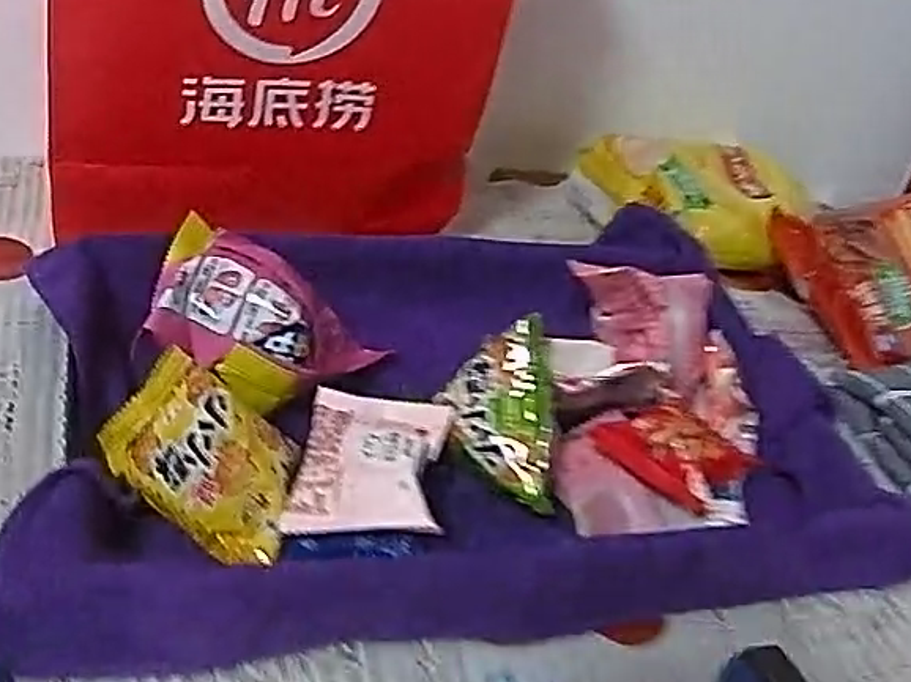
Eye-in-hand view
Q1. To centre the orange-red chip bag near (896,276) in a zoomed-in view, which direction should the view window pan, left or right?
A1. right

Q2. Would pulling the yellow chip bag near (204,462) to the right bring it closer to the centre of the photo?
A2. yes

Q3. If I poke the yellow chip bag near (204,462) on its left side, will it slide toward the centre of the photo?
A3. yes

